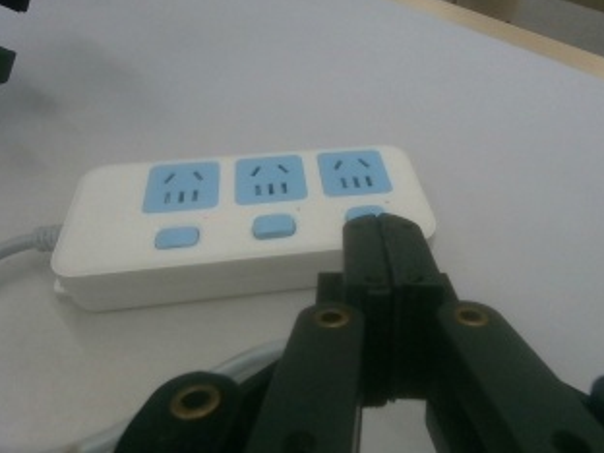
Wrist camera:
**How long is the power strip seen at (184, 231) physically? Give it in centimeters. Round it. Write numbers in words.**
Sixteen centimetres

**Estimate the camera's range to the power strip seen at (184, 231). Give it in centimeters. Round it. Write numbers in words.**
Eighteen centimetres

